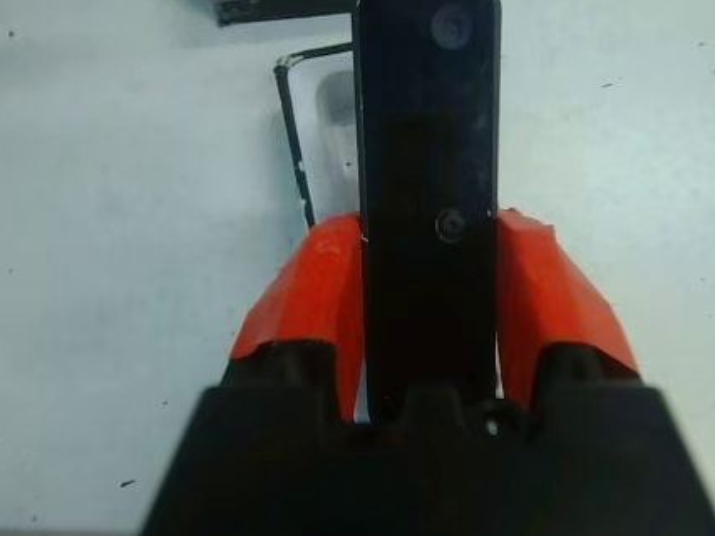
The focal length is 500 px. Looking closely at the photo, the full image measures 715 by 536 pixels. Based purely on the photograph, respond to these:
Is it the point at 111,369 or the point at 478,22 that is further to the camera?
the point at 111,369

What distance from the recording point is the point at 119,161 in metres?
0.156

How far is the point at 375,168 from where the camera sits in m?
0.108

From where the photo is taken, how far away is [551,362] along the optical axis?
0.232 feet

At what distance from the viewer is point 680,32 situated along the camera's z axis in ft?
0.495

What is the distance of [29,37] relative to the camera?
0.166 meters

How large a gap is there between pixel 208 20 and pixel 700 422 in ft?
0.622

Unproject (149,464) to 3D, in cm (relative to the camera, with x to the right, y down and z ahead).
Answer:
(-5.4, 5.2, 13.9)

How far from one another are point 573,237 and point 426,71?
0.230ft

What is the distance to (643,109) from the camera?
5.79 inches

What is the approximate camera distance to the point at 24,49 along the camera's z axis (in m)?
0.166

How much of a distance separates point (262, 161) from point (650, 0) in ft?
0.449

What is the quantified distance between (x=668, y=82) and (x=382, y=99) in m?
0.106

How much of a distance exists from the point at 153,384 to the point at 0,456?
0.042 meters

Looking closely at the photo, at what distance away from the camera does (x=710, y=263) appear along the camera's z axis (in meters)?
0.136

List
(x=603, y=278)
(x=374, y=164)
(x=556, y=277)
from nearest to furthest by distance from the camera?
(x=556, y=277), (x=374, y=164), (x=603, y=278)

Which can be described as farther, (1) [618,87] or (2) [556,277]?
(1) [618,87]

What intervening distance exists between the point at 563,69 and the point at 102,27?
144 mm

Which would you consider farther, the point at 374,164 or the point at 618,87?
the point at 618,87

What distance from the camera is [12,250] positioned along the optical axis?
153 mm

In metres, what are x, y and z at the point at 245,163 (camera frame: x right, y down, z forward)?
(-0.033, -0.031, 0.154)

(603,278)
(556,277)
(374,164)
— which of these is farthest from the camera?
(603,278)

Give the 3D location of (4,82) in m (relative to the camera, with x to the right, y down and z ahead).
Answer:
(-0.105, -0.055, 0.164)
